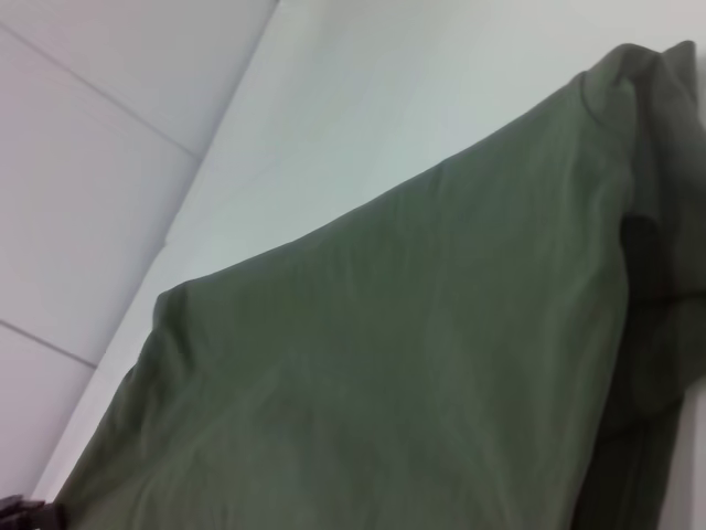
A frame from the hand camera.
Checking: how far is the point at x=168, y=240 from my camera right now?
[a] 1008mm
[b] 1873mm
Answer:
[a]
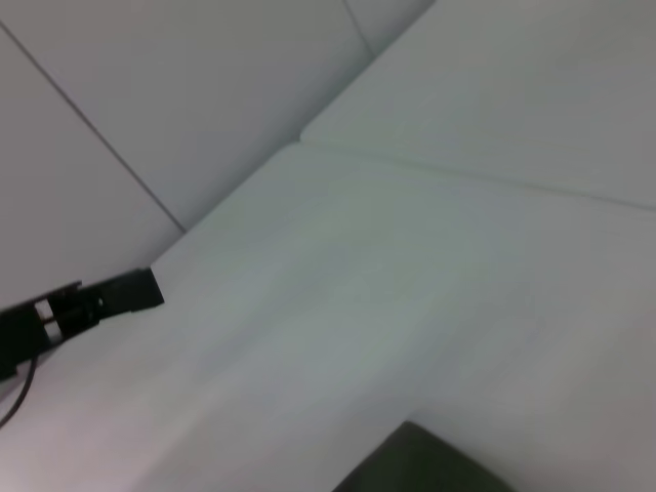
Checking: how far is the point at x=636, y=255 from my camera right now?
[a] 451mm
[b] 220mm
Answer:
[a]
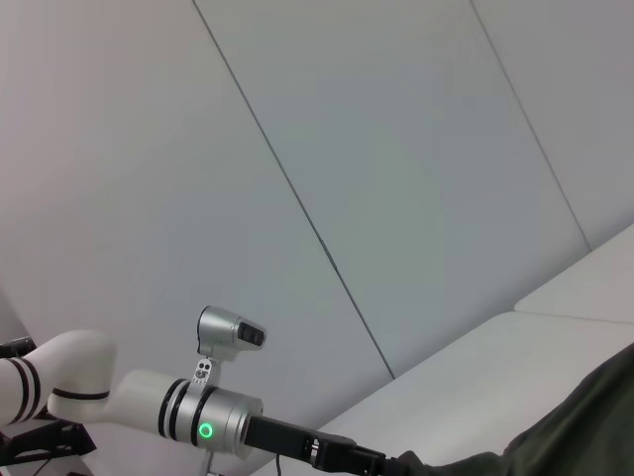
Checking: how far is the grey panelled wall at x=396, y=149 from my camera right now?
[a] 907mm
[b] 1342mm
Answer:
[a]
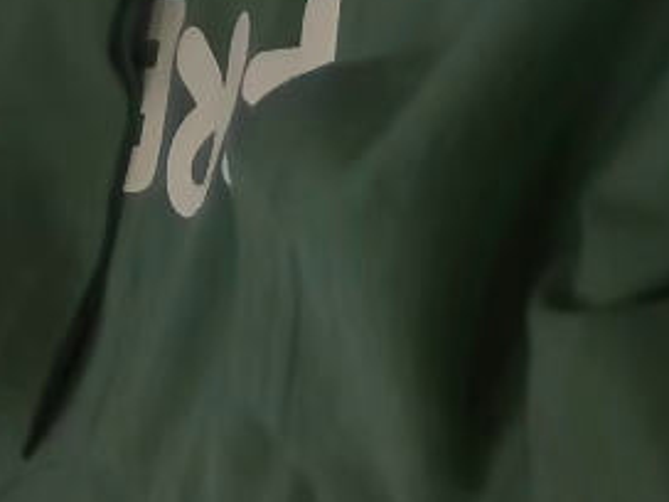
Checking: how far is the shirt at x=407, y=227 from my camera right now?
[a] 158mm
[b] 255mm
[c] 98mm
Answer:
[b]
